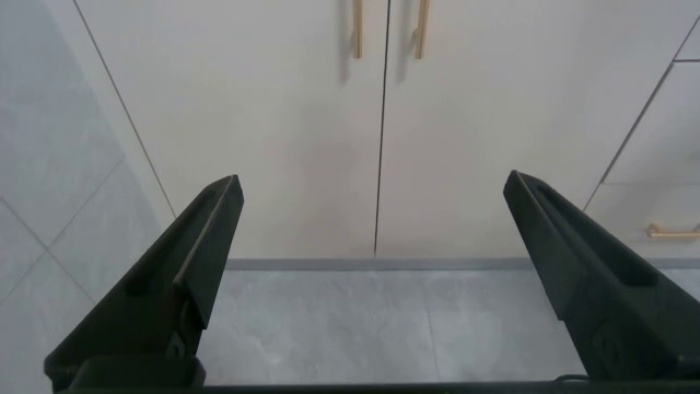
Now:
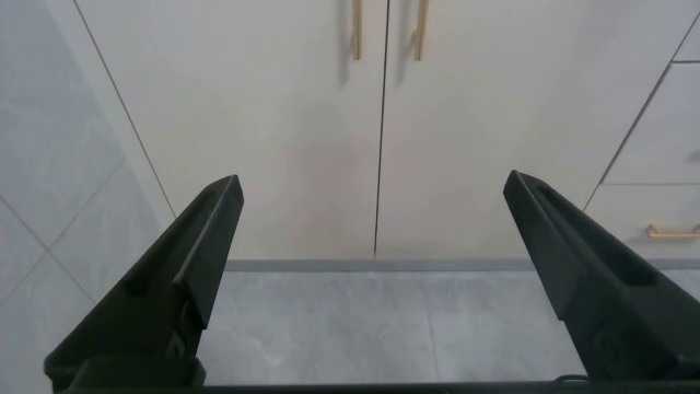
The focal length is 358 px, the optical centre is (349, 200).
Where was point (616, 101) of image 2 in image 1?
[617, 100]
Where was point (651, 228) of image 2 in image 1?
[652, 227]
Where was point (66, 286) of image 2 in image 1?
[65, 285]
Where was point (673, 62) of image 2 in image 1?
[675, 61]
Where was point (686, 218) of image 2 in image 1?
[686, 218]
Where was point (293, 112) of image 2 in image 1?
[293, 111]
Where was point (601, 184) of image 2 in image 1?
[601, 184]
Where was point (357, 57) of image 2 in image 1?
[357, 56]
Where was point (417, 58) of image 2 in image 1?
[418, 56]
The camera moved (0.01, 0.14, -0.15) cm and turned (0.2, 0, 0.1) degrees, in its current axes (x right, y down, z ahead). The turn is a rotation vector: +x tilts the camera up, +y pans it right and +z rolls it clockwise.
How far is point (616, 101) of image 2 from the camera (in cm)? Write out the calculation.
In image 1: (617, 100)
Lens distortion: small
Without the rotation = (617, 100) rotated by (-0.2, 0, -0.1) degrees = (617, 101)
Parallax in x = 617 - 616 = 1 px, too small to triangulate
Depth by eye: about 53.8 cm
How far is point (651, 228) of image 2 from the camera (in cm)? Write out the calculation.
In image 1: (652, 227)
Lens distortion: small
Without the rotation = (652, 227) rotated by (-0.2, 0, -0.1) degrees = (652, 228)
Parallax in x = 652 - 651 = 1 px, too small to triangulate
Depth by eye: about 73.7 cm
